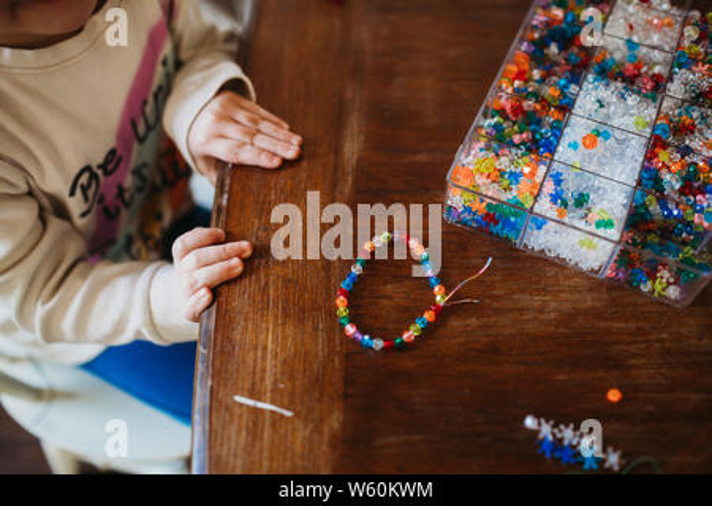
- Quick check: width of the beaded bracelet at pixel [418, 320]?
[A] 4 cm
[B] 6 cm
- B
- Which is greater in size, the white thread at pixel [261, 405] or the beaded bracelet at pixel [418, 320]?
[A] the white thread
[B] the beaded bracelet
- B
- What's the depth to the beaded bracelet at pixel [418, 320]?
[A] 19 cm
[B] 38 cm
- B
